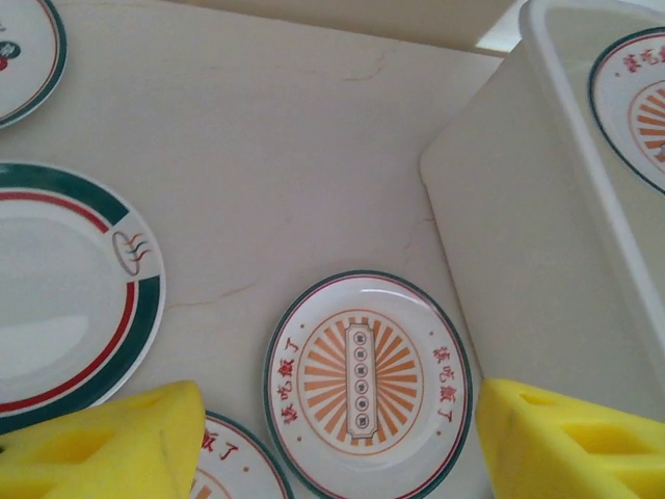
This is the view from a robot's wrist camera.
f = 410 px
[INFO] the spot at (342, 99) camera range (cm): 41.9
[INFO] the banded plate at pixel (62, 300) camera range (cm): 27.0
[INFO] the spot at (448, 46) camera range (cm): 51.3
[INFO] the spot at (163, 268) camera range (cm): 28.7
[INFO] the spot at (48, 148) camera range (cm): 30.2
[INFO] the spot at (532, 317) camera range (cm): 30.2
